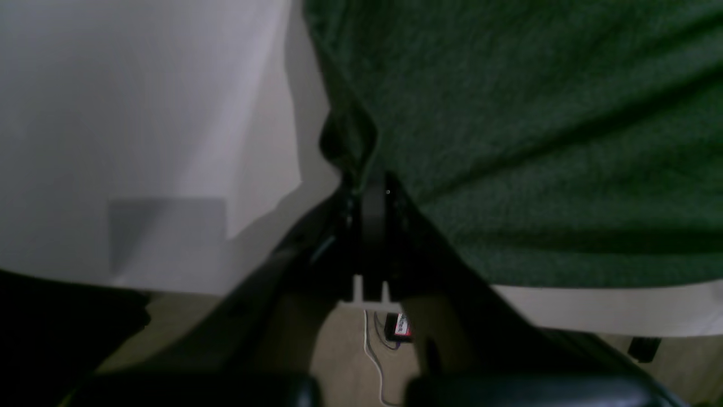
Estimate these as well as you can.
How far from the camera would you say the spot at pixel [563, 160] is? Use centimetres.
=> 13.7 centimetres.
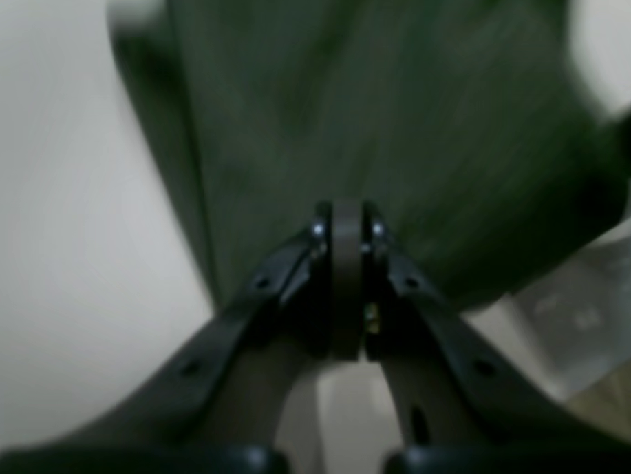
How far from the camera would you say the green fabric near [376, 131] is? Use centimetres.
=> 18.5 centimetres.
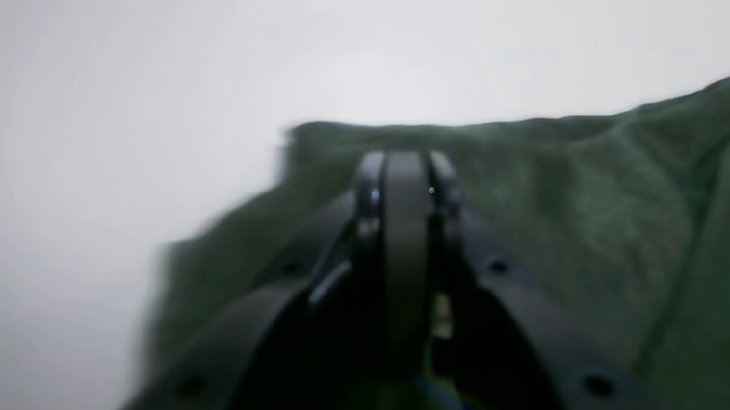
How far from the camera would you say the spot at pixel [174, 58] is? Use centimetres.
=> 17.4 centimetres.
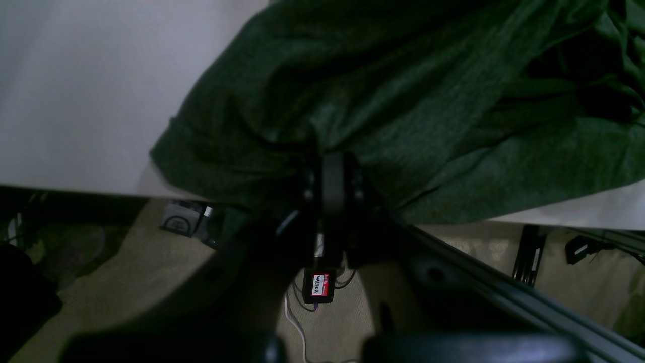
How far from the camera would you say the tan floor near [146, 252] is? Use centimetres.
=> 81.1 centimetres.
